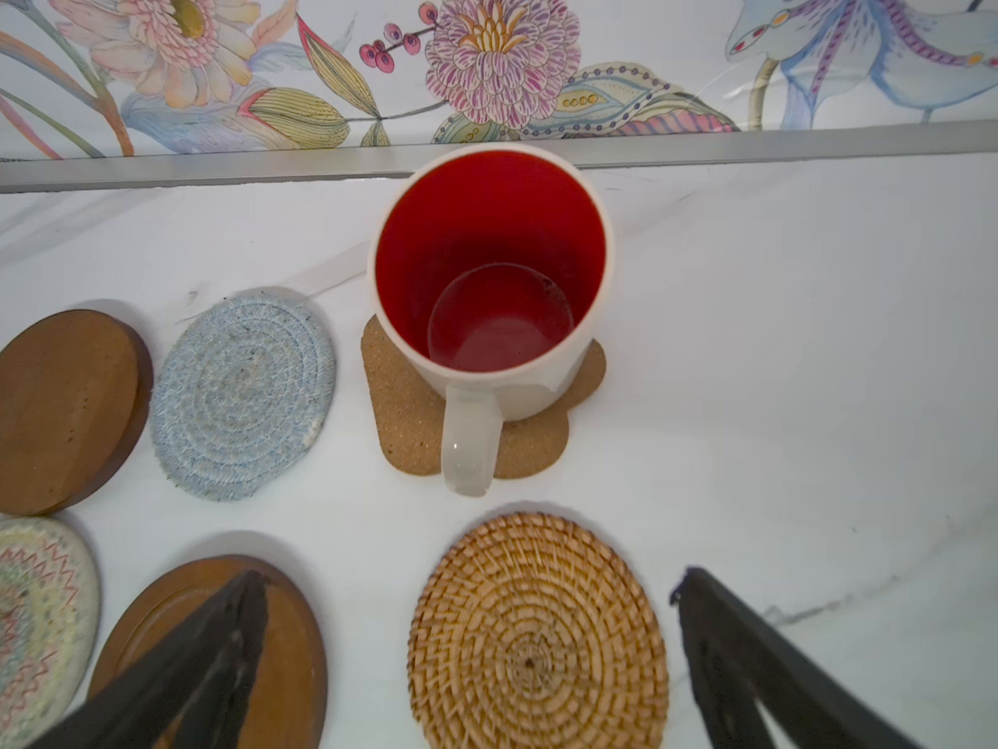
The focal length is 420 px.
Moving the red-lined white mug over to the grey coaster located at (243, 388) requires a horizontal shift in the frame to the left.
The grey coaster located at (243, 388), when compared with the tan coaster located at (534, 641) in the photo, sits on the left.
Gripper direction (vertical, image) to get away from the tan coaster located at (534, 641): up.
